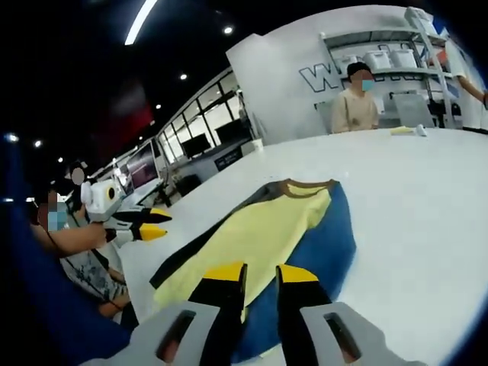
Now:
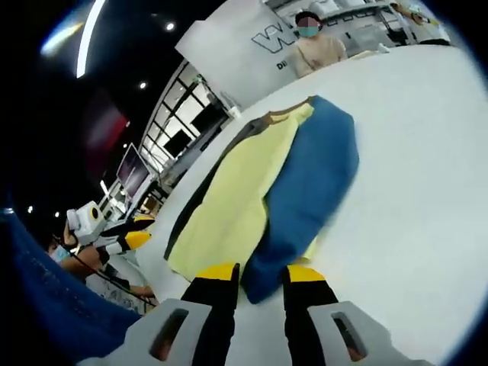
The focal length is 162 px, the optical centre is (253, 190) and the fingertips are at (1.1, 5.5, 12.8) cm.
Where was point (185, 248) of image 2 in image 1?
[176, 288]
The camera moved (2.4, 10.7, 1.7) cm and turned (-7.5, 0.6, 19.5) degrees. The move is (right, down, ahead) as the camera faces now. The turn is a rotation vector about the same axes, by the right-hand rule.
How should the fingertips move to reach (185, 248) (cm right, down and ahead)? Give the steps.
In image 1: (176, 288)
Lens distortion: too large to triangulate
Depth by eye ≈ 24.1 cm
Right of the camera ≈ -11.4 cm
Down from the camera ≈ 9.7 cm
Offset = (right, down, depth) - fingertips = (-11.4, 9.7, 24.1) - (1.1, 5.5, 12.8) = (-12.5, 4.2, 11.3) cm
If I closed now, would that point be between the fingertips? no
